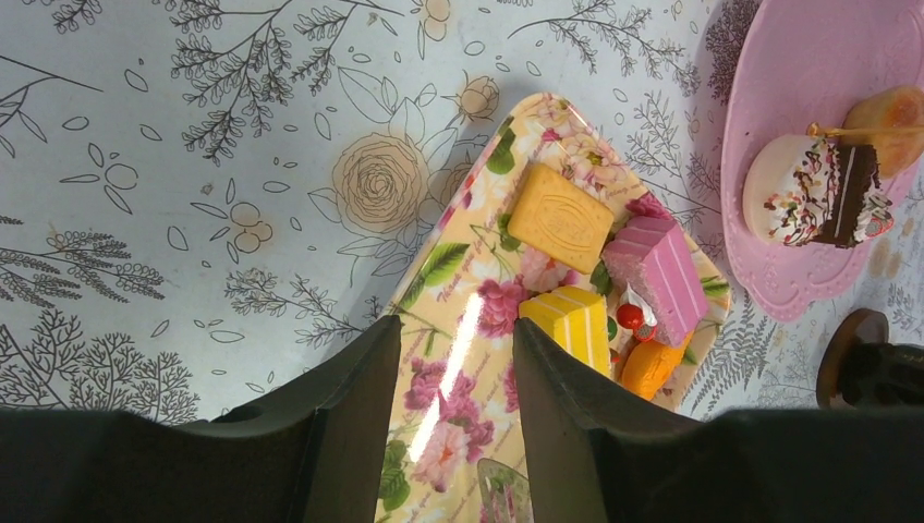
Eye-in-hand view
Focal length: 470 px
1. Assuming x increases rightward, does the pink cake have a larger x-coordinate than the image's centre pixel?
yes
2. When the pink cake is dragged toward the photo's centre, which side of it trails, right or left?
right
